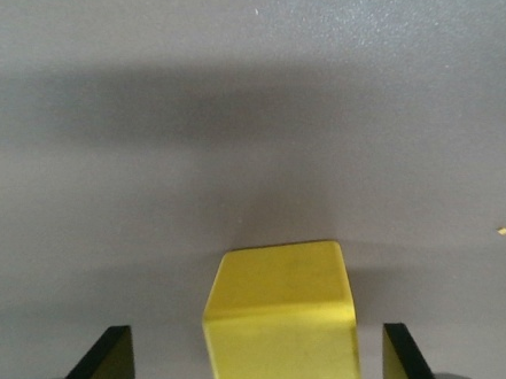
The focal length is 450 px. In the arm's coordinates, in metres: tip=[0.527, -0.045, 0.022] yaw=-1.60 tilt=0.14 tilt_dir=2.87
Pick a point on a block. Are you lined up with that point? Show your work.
Block: pixel (285, 349)
Going straight down, the gripper lands at: (258, 334)
Offset right in the image ≈ 0.010 m
Offset up in the image ≈ 0.007 m, after correcting for the viewing angle (in raw pixels, the point is below the landing spot)
Image right, in the arm's axes = (cos(yaw), sin(yaw)) = (cos(-1.60), sin(-1.60)) = (-0.029, -1.000)
Image up, in the arm's axes = (-sin(yaw), cos(yaw)) = (1.000, -0.029)
Move = offset right × image right + offset up × image up = 0.010 × (-0.029, -1.000) + 0.007 × (1.000, -0.029) = (0.007, -0.010) m
Goal = tip + move = (0.527, -0.045) + (0.007, -0.010) = (0.534, -0.055) m
Distance to move = √(0.007² + (-0.010)²) = 0.012 m
Lined up (within 0.02 m)? 0.012 < 0.02, so yes
